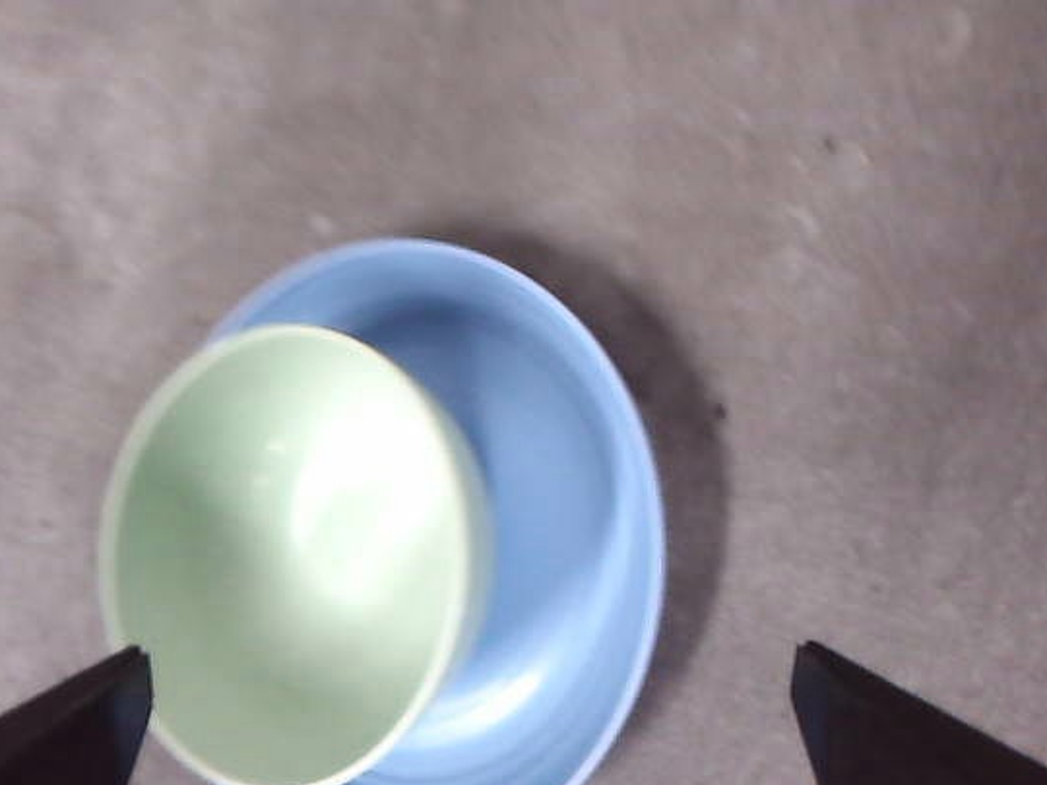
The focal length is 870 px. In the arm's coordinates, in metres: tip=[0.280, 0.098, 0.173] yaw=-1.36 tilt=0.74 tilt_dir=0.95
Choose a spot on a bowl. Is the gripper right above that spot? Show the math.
Bowl: at (289, 553)
Where the gripper would land: (748, 638)
Gap right in the picture ~ -0.159 m
Gap up in the picture ~ 0.026 m
Picture right, in the arm's axes = (cos(yaw), sin(yaw)) = (cos(-1.36), sin(-1.36)) = (0.209, -0.978)
Picture up, in the arm's axes = (-sin(yaw), cos(yaw)) = (0.978, 0.209)
Move = gap right * picture right + gap up * picture up = -0.159 * (0.209, -0.978) + 0.026 * (0.978, 0.209) = (-0.008, 0.161) m
New position = tip + move = (0.280, 0.098) + (-0.008, 0.161) = (0.272, 0.259) m
Distance to move = sqrt((-0.008)**2 + 0.161**2) = 0.161 m
Lined up (within 0.02 m)? 0.161 >= 0.02, so no
